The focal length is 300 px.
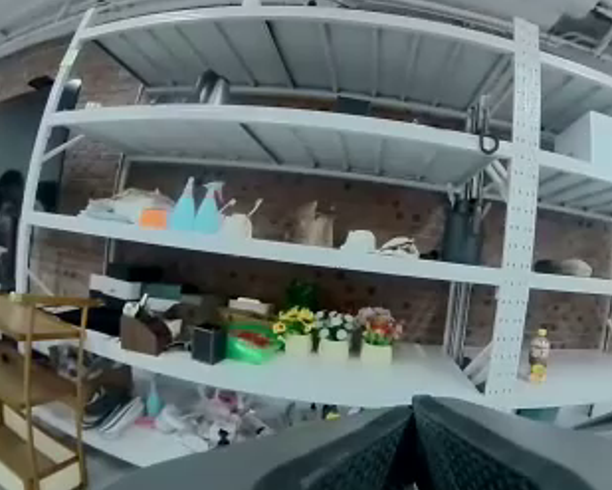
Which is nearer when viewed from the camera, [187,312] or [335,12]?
[335,12]

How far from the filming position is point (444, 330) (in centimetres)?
140.6

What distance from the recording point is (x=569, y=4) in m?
0.955

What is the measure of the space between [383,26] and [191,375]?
1.323 metres

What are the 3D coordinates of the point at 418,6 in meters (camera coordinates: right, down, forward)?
(0.529, -1.360, 1.367)

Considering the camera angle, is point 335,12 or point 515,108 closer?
point 515,108

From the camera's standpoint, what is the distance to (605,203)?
0.993 meters

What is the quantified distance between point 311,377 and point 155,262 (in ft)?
3.920

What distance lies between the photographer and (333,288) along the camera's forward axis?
1.527 meters

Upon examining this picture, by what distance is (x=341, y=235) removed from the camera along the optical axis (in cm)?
153.4

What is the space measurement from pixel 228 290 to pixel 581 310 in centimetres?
202.6

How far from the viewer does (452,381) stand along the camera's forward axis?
90.1cm

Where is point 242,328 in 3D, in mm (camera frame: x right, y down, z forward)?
(-276, 345, 1289)

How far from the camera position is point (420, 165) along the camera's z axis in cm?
119.3

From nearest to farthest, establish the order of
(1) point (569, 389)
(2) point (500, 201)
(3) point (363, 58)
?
(1) point (569, 389) → (3) point (363, 58) → (2) point (500, 201)

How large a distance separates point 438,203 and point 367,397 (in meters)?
1.041

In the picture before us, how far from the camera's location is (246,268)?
1619mm

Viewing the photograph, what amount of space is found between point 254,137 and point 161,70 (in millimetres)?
841

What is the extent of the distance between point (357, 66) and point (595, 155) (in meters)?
1.070

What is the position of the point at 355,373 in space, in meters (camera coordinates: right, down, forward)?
(0.156, 0.454, 0.999)

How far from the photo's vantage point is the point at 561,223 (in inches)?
50.23

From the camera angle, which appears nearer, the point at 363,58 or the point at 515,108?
the point at 515,108

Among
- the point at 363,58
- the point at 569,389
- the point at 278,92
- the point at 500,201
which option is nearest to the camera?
the point at 569,389
